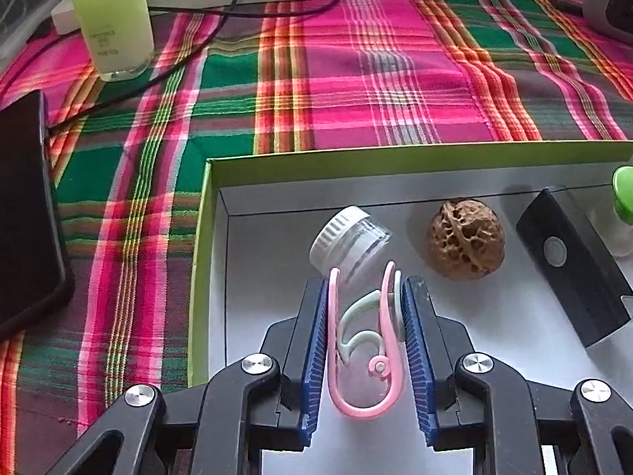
Q1. relative to the pink clip, is the walnut down or up in the photo
A1. Up.

Q2. To move the pink clip at (x=363, y=352) onto the spot where the white-floored box at (x=213, y=241) is, which way and how far in camera left/right, up/down and forward/back? [cm]
A2. 5.3 centimeters to the left, 2.9 centimeters up, 2.4 centimeters forward.

Q3. So in this shot, is the walnut right or left of the pink clip?
A3. Right.

